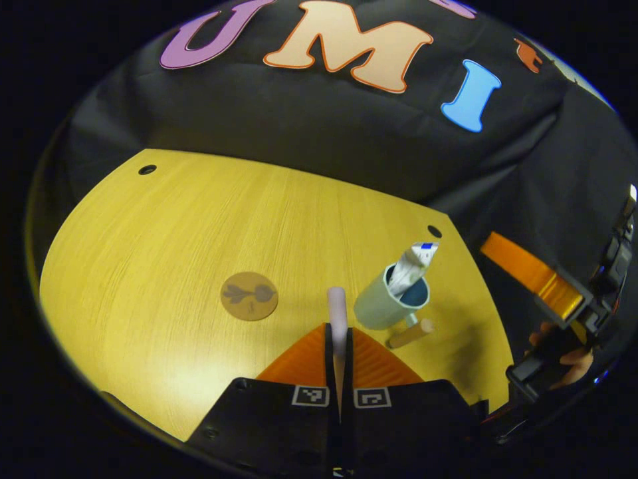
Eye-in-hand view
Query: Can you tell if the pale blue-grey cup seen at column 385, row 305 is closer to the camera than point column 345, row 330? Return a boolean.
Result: false
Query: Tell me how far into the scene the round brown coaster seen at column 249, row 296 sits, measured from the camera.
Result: About 27.6 centimeters.
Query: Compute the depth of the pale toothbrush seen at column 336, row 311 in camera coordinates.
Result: The depth is 14.1 centimeters.
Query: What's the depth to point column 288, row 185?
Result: Somewhere near 52.6 centimeters.
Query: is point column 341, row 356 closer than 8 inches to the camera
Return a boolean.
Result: true
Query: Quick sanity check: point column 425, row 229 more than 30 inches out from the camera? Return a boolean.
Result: false
